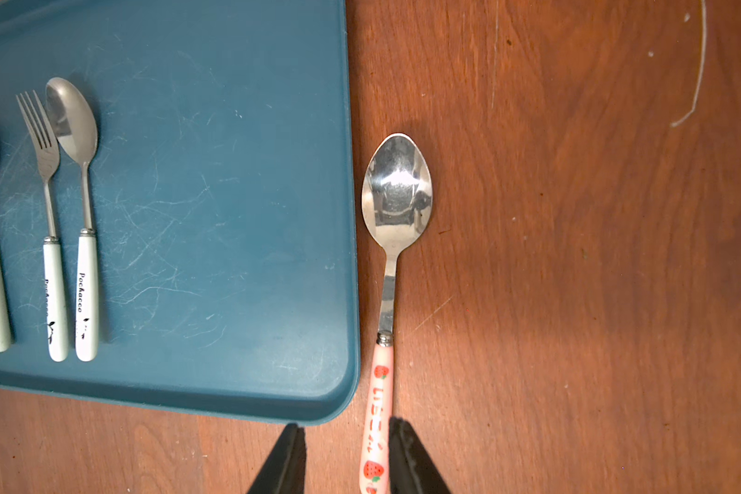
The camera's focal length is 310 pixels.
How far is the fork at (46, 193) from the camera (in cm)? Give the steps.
Real size: about 17.8 cm
Edges: (33, 91), (67, 354)
Size in the image = sqrt((67 - 33)^2 + (354 - 91)^2) = 265 px
Depth = focal length * real size / size in the image = 310 * 17.8 / 265 = 20.8 cm
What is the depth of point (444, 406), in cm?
15.9
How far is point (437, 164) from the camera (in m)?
0.154
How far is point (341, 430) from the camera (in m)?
0.177
